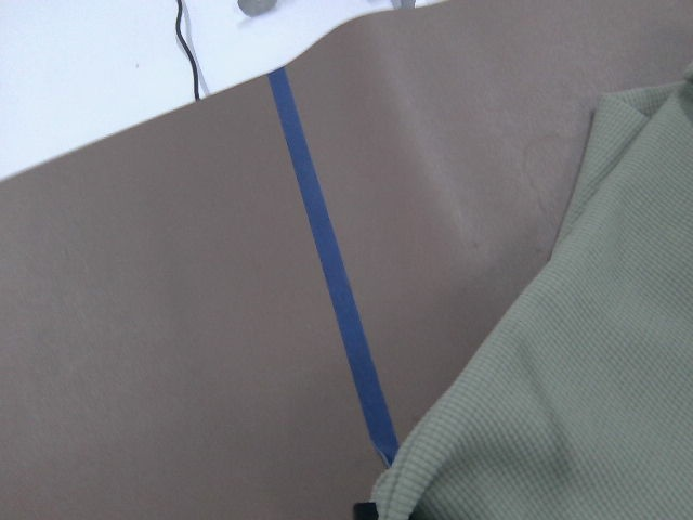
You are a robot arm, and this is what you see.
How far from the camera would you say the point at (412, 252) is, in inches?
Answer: Looks like 8.6 in.
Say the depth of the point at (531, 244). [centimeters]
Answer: Roughly 20.9 cm.
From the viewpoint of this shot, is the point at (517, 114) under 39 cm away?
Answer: Yes.
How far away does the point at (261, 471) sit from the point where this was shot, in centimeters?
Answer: It's about 19.9 cm away.
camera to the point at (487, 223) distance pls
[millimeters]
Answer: 216 mm, roughly.
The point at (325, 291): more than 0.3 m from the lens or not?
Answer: No.
